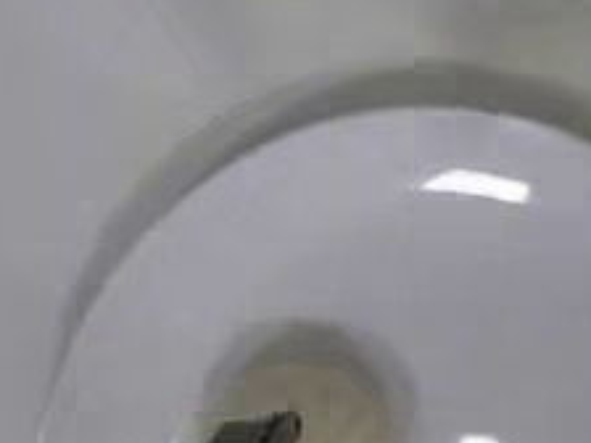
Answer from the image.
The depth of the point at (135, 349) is 14.0 inches.
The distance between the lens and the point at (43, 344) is 14.8 inches.
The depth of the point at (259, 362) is 14.3 inches.
